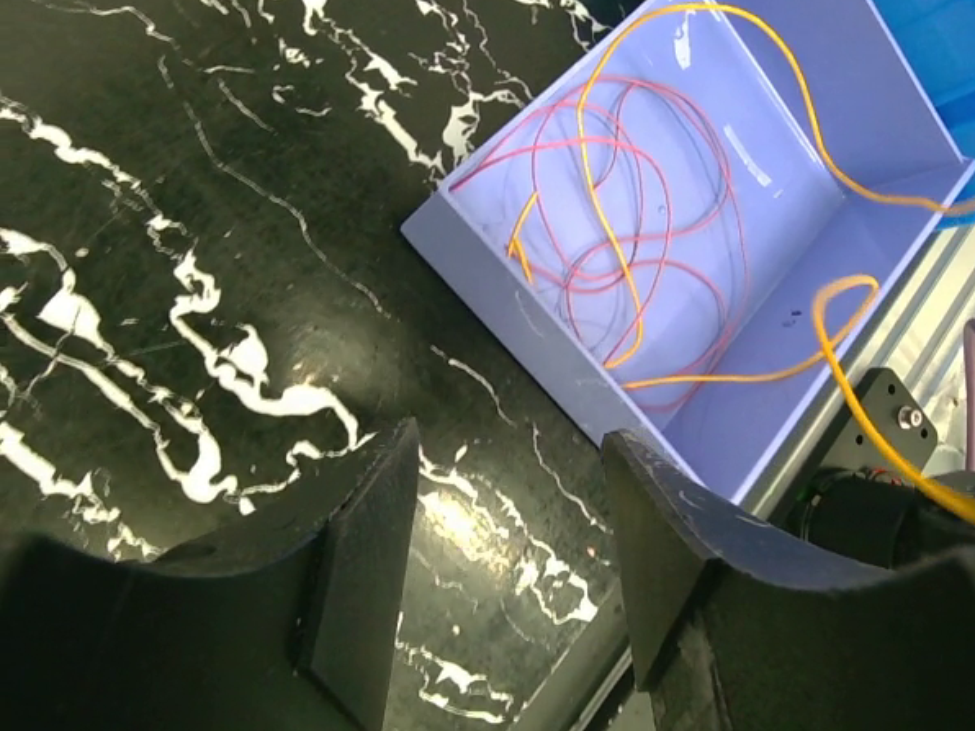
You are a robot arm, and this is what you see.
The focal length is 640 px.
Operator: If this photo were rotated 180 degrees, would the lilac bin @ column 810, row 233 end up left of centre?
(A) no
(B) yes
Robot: (B)
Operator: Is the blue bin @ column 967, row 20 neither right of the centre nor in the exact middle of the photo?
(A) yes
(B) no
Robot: (B)
